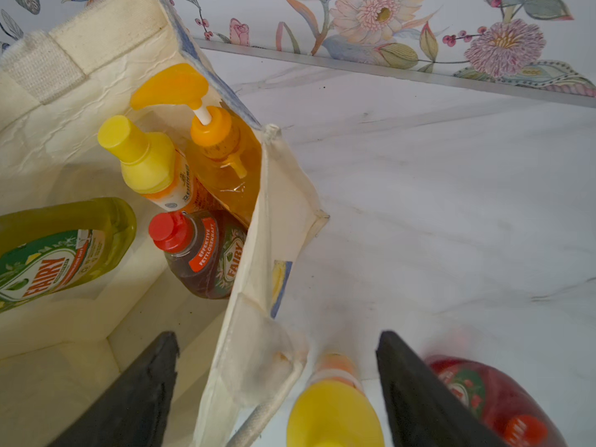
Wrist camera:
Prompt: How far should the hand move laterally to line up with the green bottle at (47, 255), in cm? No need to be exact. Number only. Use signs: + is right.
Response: -16

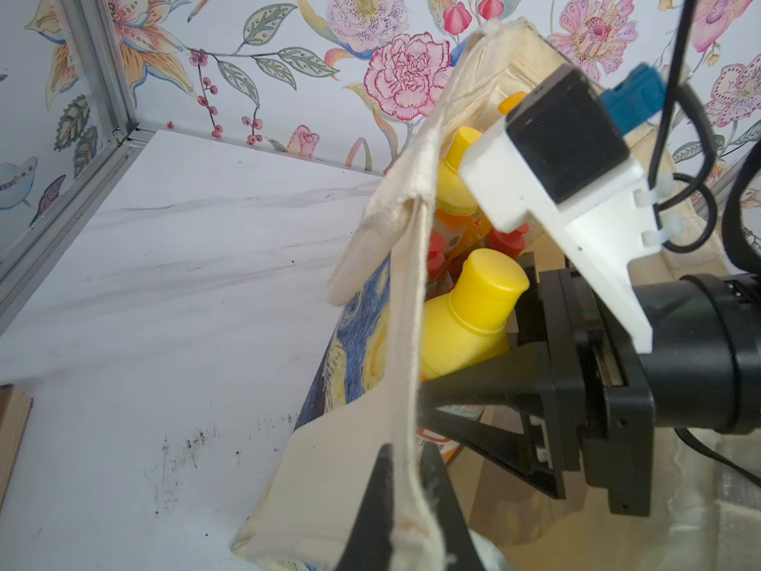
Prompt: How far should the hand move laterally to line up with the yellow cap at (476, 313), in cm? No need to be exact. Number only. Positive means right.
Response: 3

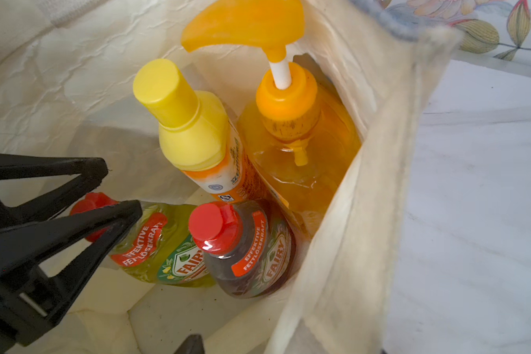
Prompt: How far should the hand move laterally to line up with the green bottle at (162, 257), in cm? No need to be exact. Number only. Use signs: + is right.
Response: -10

